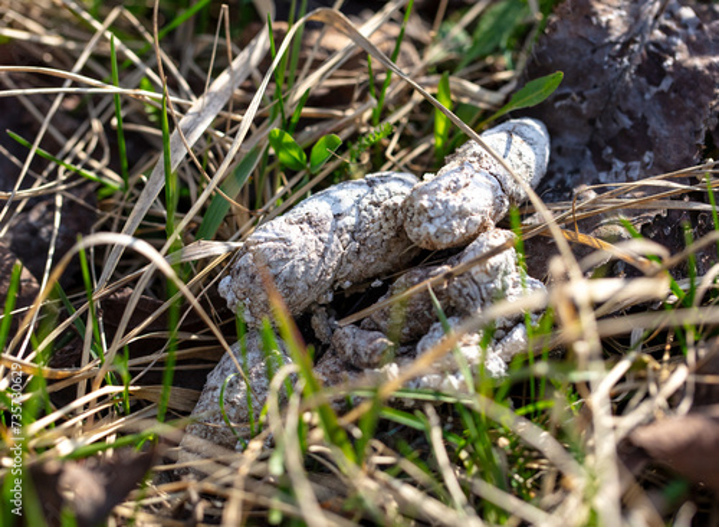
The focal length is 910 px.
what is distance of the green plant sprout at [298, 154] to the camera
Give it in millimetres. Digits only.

249

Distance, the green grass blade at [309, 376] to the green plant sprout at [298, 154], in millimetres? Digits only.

88

